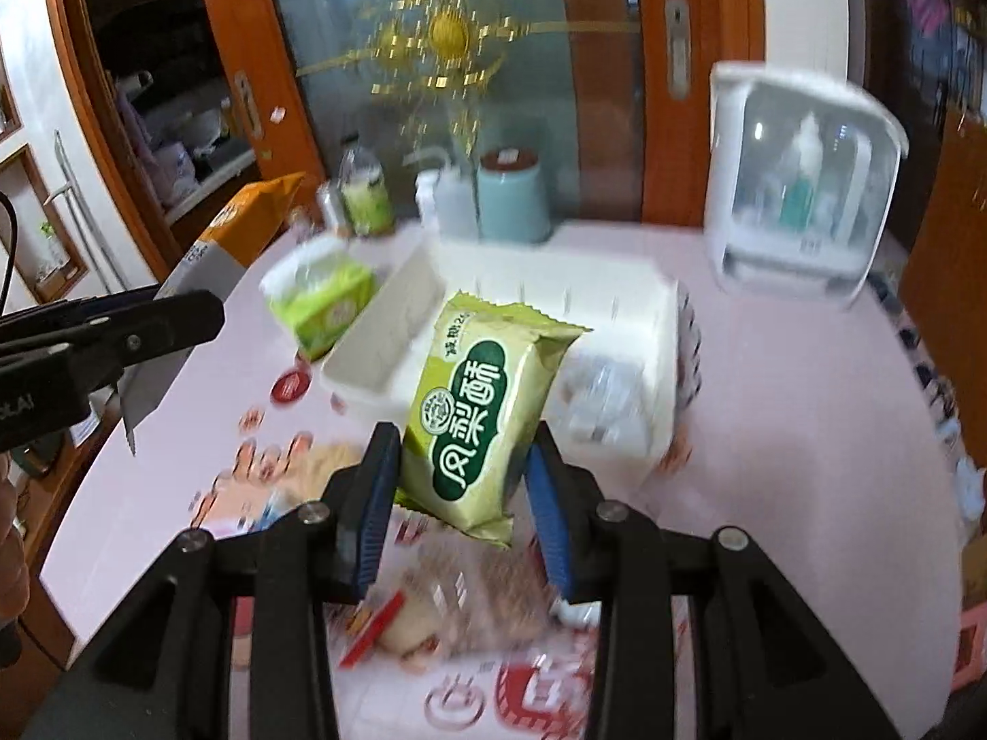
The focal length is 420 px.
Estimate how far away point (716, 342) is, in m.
0.43
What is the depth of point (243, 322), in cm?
62.6
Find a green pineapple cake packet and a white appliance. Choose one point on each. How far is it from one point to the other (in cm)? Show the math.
Green pineapple cake packet: at (494, 358), depth ≈ 10.9 cm
White appliance: at (797, 216), depth ≈ 38.8 cm
Difference in the image plane ≈ 44.5 cm
Depth difference = 38.8 - 10.9 = 27.9 cm
Straight-line distance = √(difference in the image plane² + depth difference²) = √(44.5² + 27.9²) = 52.5 cm
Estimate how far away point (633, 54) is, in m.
0.49
